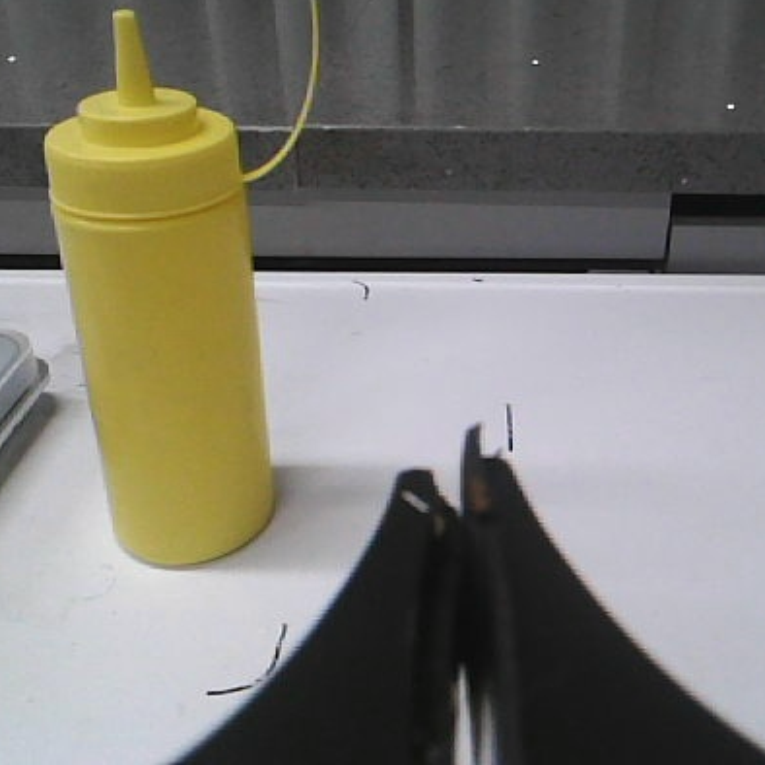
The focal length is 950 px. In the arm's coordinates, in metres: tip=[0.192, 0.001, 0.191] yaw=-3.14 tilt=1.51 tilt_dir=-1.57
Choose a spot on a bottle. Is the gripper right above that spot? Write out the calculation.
Bottle: pixel (164, 338)
Going straight down, the gripper lands: below the picture
Gap right in the picture ≈ -0.100 m
Gap up in the picture ≈ 0.191 m
Picture right, in the arm's axes = (cos(yaw), sin(yaw)) = (cos(-3.14), sin(-3.14)) = (-1.000, -0.002)
Picture up, in the arm's axes = (-sin(yaw), cos(yaw)) = (0.002, -1.000)
Move = gap right × picture right + gap up × picture up = -0.100 × (-1.000, -0.002) + 0.191 × (0.002, -1.000) = (0.100, -0.191) m
Goal = tip + move = (0.192, 0.001) + (0.100, -0.191) = (0.292, -0.190) m
Distance to move = √(0.100² + (-0.191)²) = 0.216 m
Lined up (within 0.02 m)? 0.216 ≥ 0.02, so no
